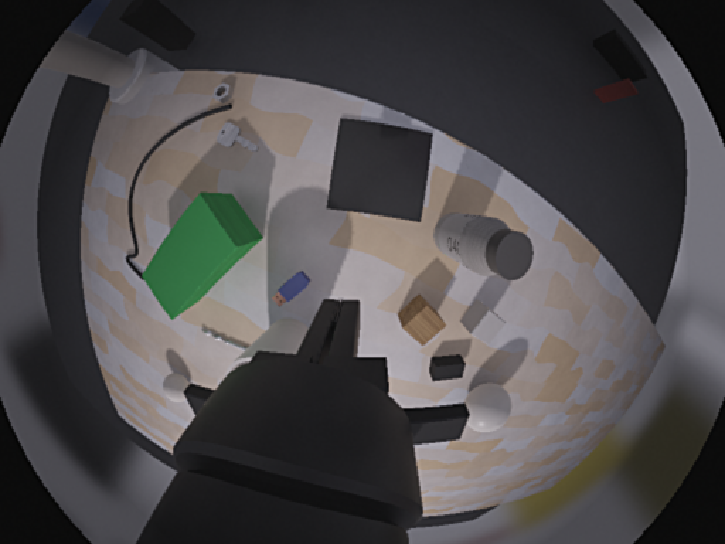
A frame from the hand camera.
Query: in the cam frame, jaws up or down toward the tile near (380, 169)
Format: JSON
Result: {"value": "up"}
Query: Would the gripper still be short of the box near (200, 251) after advancing 6 centimetres in the direction it points? Format: JSON
Result: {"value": false}
Query: How far would my fingertips travel in a straight line to get to the cube near (421, 320)? [cm] Format: JSON
Result: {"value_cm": 10.1}
